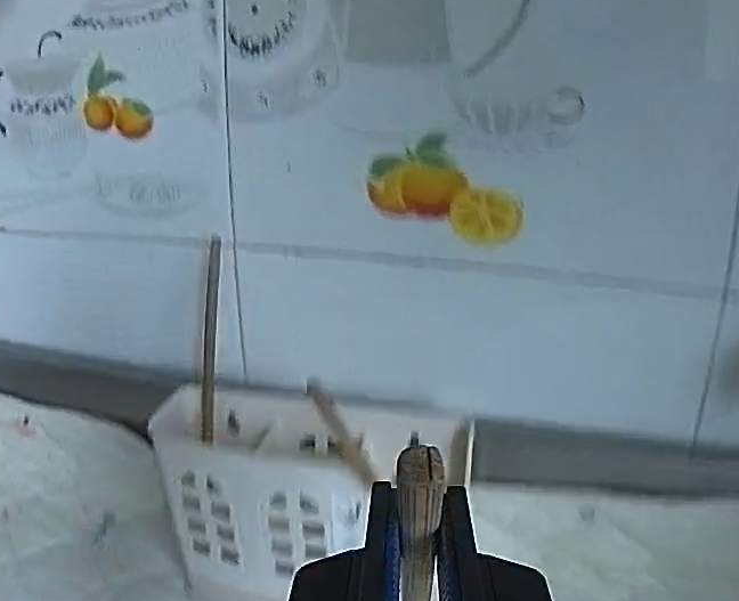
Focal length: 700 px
Input: Where along the depth axis is point (395,440), counting from the camera in inches? Reply in plain English.
Output: Approximately 17.2 in.
Input: Give me the direct distance from point (2,348) to point (194,88). Give it in inches. Reply in plain English.
Output: About 12.8 in.
Input: Let me know the depth of point (339,285). Give it in inches. Reply in plain English.
Output: Point (339,285) sits about 18.8 in away.
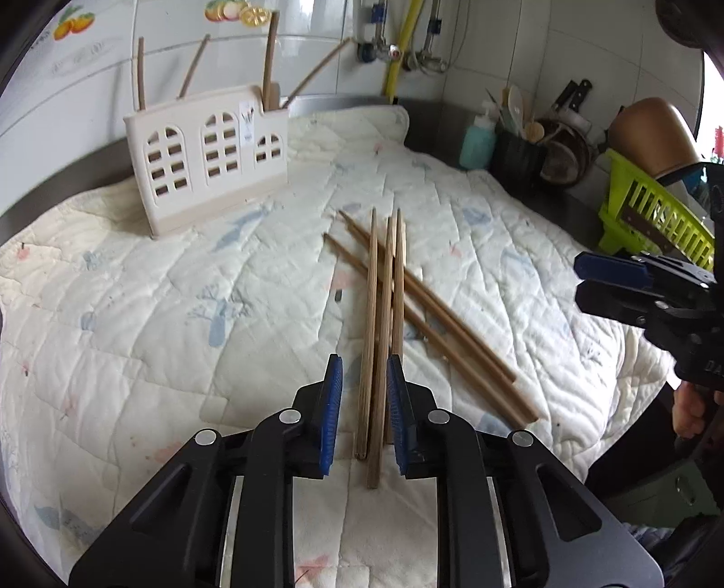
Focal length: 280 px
Input: Where along the depth axis is point (270,260), counting from the camera in inches? Reply in plain English.
Output: Approximately 9.2 in.
Input: Give me the direct distance from point (381,184) to point (270,260). Give it in inches. Reply in plain English.
Output: About 8.5 in.
Input: Let me know the depth of point (194,456). Give it in inches. Reply in plain English.
Output: Point (194,456) sits about 2.2 in away.
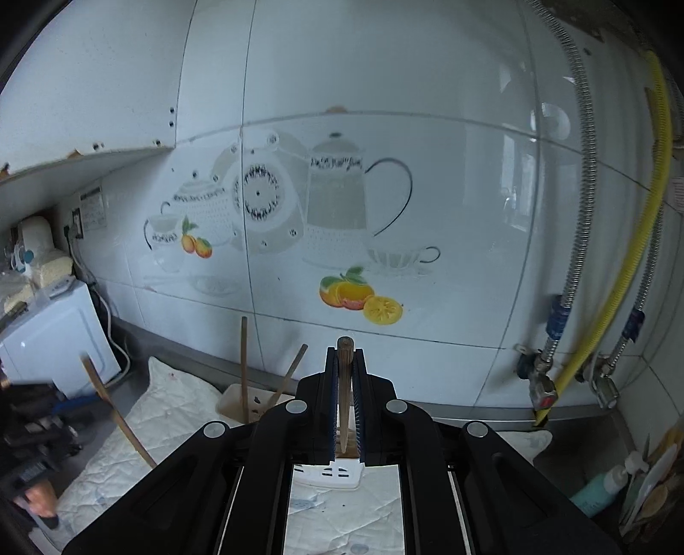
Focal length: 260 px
Input: Where along the depth axis is point (450,276), counting from the camera in inches? Reply in plain English.
Output: Approximately 10.4 in.
Input: Give me the direct distance from point (455,453) to point (272,160). Give it in inches. Reply in plain English.
Output: About 11.8 in.
Input: Let me know the depth of point (272,160). Give it in inches. Reply in plain English.
Output: Point (272,160) sits about 10.3 in away.
